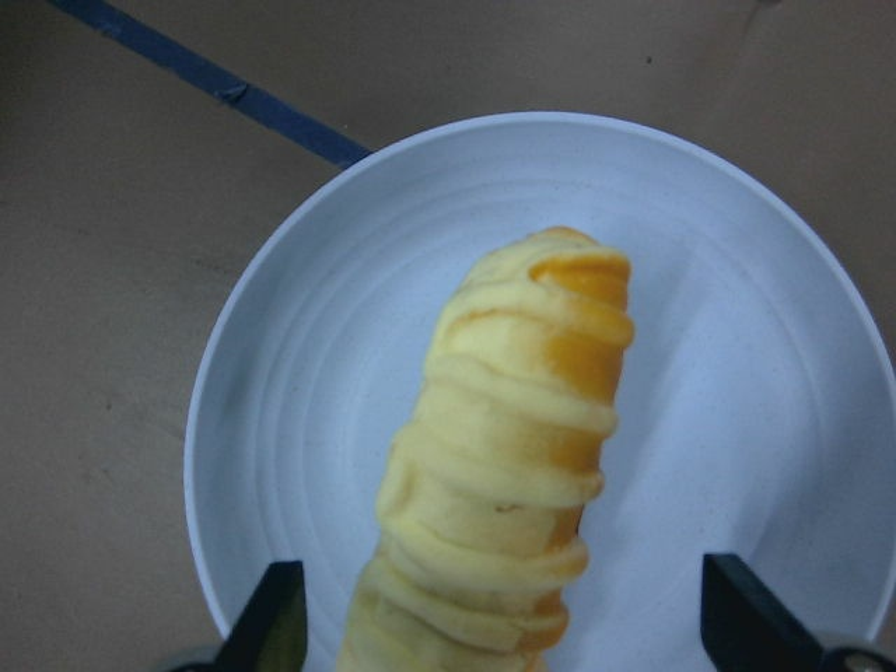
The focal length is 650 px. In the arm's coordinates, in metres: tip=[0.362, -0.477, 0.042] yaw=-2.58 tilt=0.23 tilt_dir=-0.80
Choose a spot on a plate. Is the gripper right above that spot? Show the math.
Plate: at (751, 448)
Spot straight below the gripper: (500, 574)
Gap right in the picture: about 0.077 m
Gap up in the picture: about 0.028 m
Picture right, in the arm's axes = (cos(yaw), sin(yaw)) = (cos(-2.58), sin(-2.58)) = (-0.846, -0.533)
Picture up, in the arm's axes = (-sin(yaw), cos(yaw)) = (0.533, -0.846)
Move = gap right * picture right + gap up * picture up = 0.077 * (-0.846, -0.533) + 0.028 * (0.533, -0.846) = (-0.050, -0.065) m
Target = tip + move = (0.362, -0.477) + (-0.050, -0.065) = (0.312, -0.542) m
Distance to move = sqrt((-0.050)^2 + (-0.065)^2) = 0.082 m
Lined up (within 0.02 m)? 0.082 >= 0.02, so no
